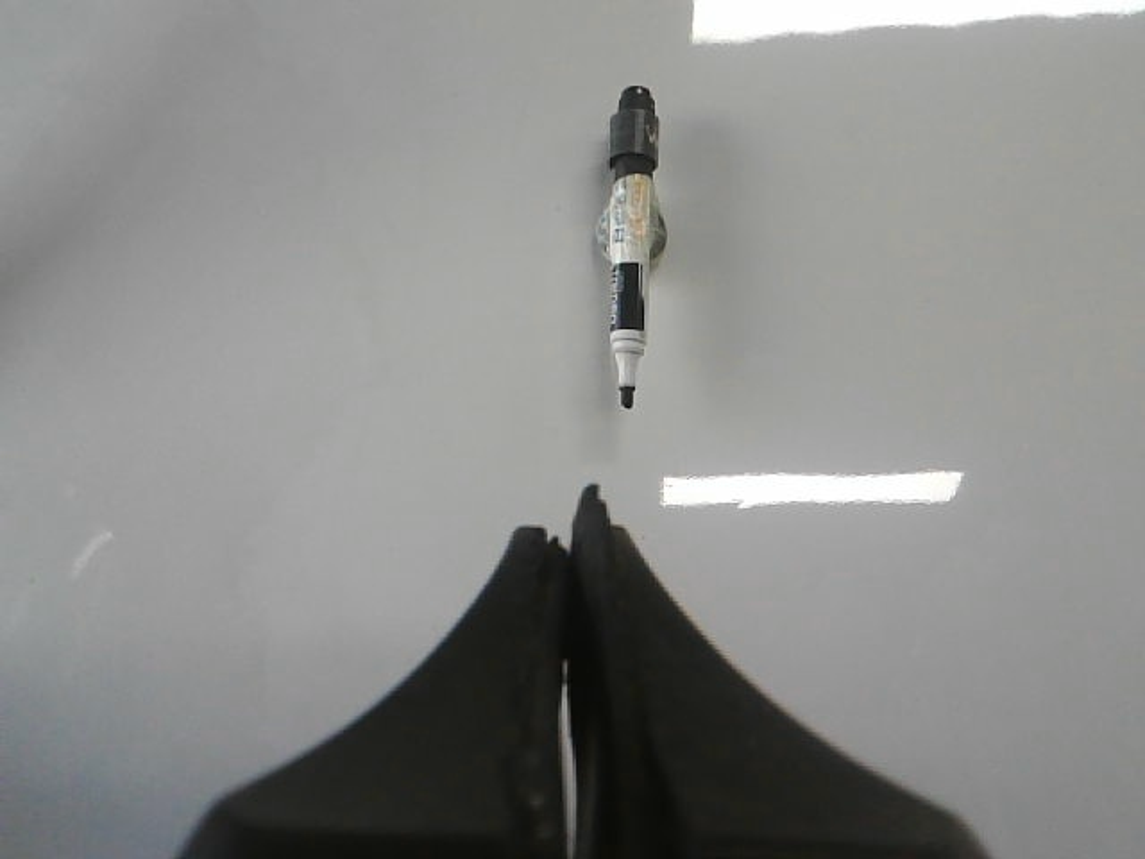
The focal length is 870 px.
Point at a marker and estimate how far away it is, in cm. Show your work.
Position in the image: (634, 224)
Endpoints: (624, 92), (641, 356)
Span in pixels = √((641 − 624)² + (356 − 92)²) = 265 px
True span ≈ 11.2 cm
Distance = focal length × true span ÷ span in pixels = 870 × 11.2 ÷ 265 = 36.8 cm
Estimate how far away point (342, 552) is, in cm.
36.0
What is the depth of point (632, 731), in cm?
7.5
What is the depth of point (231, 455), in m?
0.370
